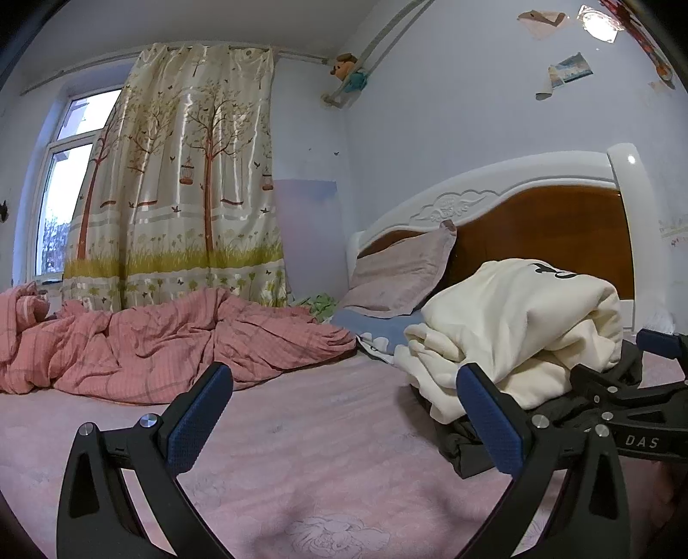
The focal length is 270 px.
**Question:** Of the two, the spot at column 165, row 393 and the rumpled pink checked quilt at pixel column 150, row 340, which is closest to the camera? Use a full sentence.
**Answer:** Between the spot at column 165, row 393 and the rumpled pink checked quilt at pixel column 150, row 340, the lens is nearest to the spot at column 165, row 393.

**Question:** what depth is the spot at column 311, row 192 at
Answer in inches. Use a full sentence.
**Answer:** The spot at column 311, row 192 appears at a camera distance of 58.1 in.

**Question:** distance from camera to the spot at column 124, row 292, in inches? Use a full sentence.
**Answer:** The camera sees the spot at column 124, row 292 at a depth of 36.1 in.

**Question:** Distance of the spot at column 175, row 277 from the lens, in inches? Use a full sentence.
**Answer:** From where the picture was taken, the spot at column 175, row 277 is about 39.5 in away.

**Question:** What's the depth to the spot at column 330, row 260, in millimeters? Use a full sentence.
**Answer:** In this image, the depth of the spot at column 330, row 260 is roughly 1515 mm.

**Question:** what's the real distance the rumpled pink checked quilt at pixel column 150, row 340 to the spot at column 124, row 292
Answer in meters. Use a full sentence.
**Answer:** The rumpled pink checked quilt at pixel column 150, row 340 and the spot at column 124, row 292 sit about 0.599 m from each other.

